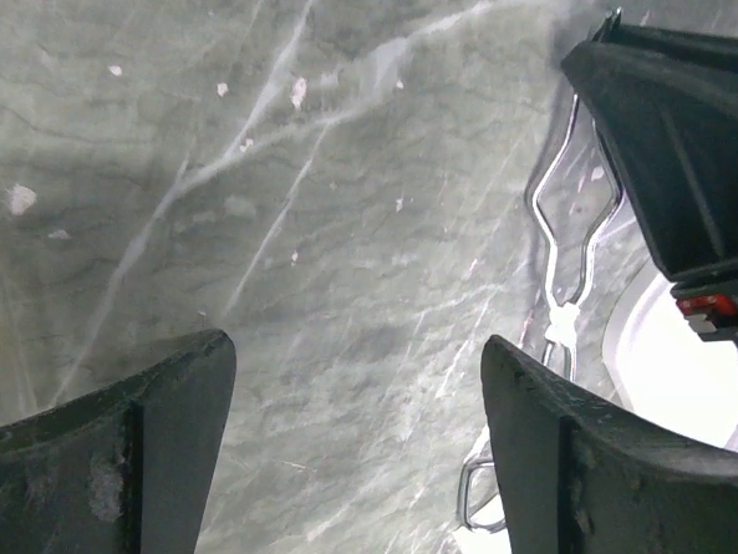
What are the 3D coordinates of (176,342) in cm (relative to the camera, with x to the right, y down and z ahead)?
(-5.1, 1.8, 14.4)

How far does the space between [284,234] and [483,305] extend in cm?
9.7

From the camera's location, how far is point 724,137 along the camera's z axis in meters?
0.14

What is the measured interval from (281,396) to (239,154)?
0.08 m

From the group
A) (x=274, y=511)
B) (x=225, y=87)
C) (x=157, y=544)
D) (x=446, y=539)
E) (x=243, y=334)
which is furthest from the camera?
(x=446, y=539)

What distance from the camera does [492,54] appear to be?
0.551ft

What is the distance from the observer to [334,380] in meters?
0.18

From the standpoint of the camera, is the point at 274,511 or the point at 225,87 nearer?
the point at 225,87

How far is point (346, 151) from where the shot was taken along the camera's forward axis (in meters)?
0.15

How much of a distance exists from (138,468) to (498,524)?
0.839 ft

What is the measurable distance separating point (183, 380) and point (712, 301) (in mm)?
147

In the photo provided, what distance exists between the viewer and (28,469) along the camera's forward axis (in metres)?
0.06

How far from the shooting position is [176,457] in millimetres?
108

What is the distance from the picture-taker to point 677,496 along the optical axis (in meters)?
0.05

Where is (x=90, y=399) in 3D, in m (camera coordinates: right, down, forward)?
(-0.049, 0.022, 0.095)

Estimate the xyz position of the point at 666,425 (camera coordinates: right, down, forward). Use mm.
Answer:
(200, 100, 356)

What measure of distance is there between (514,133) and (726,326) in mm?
90

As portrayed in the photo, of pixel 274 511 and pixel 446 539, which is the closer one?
pixel 274 511

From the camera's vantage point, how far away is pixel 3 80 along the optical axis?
0.10 m

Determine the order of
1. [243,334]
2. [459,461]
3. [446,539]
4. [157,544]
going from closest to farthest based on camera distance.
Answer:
[157,544]
[243,334]
[459,461]
[446,539]

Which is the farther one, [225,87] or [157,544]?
[225,87]

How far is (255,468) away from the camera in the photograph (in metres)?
0.18

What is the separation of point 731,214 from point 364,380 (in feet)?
0.41
